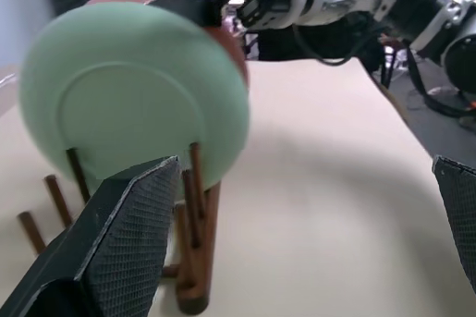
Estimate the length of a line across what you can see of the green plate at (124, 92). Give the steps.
Physical size: about 17.3 cm
Opposite edges: (20, 86), (246, 99)
Size in pixels = sqrt((246 - 20)^2 + (99 - 86)^2) = 226 px
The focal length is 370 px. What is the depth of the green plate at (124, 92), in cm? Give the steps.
Distance = focal length * physical size / size in pixels = 370 * 17.3 / 226 = 28.3 cm
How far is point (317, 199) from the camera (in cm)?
38.6
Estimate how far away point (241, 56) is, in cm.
35.6
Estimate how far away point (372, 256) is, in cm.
32.0
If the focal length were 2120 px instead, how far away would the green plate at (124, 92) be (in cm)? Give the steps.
Distance = focal length * physical size / size in pixels = 2120 * 17.3 / 226 = 162.3 cm
